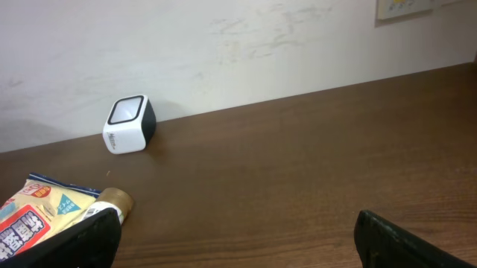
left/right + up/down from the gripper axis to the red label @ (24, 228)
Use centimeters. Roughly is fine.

left by 25 cm / down by 15 cm

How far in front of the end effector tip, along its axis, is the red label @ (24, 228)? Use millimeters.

137 mm

